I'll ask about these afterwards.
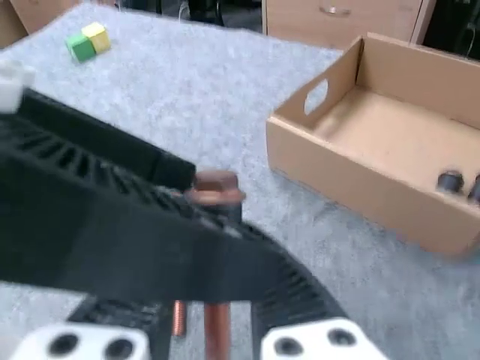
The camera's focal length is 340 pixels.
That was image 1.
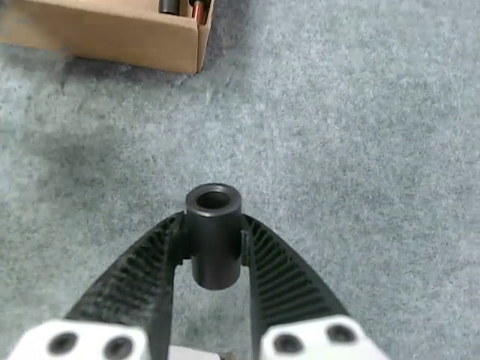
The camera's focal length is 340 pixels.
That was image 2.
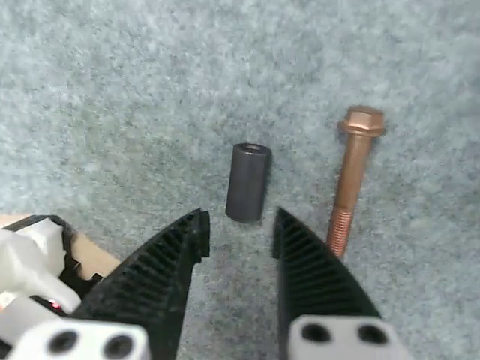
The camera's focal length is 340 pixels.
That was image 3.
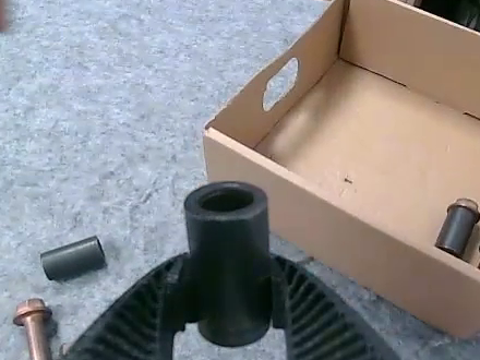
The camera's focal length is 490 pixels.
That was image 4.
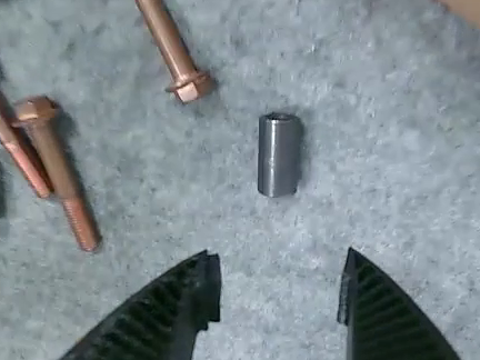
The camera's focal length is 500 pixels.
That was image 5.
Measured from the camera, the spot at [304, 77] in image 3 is 15 cm away.
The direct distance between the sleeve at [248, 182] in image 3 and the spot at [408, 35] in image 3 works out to 9 cm.
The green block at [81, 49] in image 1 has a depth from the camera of 56 cm.
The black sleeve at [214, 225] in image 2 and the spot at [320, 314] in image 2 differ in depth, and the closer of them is the spot at [320, 314] in image 2.
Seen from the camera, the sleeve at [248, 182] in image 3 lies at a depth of 15 cm.
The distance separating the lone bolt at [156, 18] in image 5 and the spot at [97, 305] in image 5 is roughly 15 cm.
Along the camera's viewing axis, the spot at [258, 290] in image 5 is 25 cm out.
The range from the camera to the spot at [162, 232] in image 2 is 12 cm.
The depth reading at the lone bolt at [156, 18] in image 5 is 21 cm.
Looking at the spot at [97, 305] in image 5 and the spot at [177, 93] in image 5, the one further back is the spot at [97, 305] in image 5.
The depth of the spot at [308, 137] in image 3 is 16 cm.
